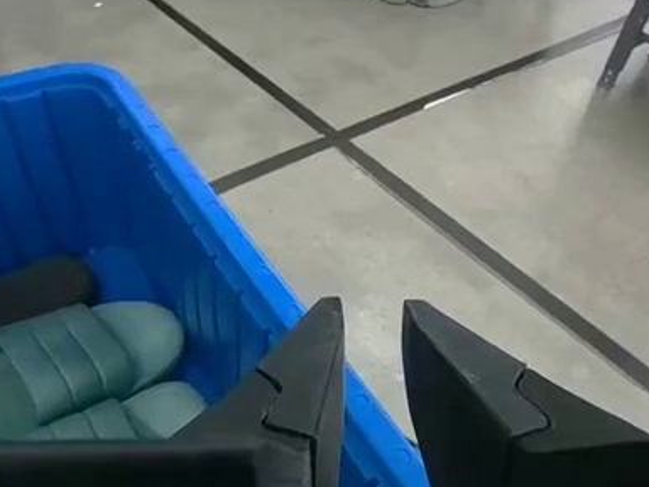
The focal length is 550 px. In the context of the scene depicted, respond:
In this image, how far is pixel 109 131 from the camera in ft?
1.515

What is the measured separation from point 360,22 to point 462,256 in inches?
67.64

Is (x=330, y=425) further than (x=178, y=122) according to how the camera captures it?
No

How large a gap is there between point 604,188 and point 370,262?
3.550ft

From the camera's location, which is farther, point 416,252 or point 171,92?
point 171,92

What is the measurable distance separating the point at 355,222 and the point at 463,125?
0.814 metres

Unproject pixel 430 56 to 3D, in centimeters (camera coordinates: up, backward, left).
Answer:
(95.6, -278.5, -54.0)

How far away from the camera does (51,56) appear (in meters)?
2.512

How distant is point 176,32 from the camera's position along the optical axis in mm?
2760

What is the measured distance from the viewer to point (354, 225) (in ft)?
6.260

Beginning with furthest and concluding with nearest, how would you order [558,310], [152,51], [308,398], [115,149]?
[152,51], [558,310], [115,149], [308,398]

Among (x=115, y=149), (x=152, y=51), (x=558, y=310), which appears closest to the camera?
(x=115, y=149)

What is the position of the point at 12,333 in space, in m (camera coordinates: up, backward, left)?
(-0.070, -0.430, 0.241)

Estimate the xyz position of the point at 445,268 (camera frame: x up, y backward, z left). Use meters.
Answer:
(-0.079, -1.816, -0.397)

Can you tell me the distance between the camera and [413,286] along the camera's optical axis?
174.6 centimetres

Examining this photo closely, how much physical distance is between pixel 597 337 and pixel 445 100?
1302 millimetres

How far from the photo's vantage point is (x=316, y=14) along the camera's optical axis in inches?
118.94

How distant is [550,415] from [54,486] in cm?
5.1

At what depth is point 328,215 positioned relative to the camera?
193.1 centimetres

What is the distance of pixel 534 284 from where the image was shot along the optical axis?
179.9 cm

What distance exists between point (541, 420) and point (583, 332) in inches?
71.37

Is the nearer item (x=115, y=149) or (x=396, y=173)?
(x=115, y=149)

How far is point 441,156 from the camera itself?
2.230 m
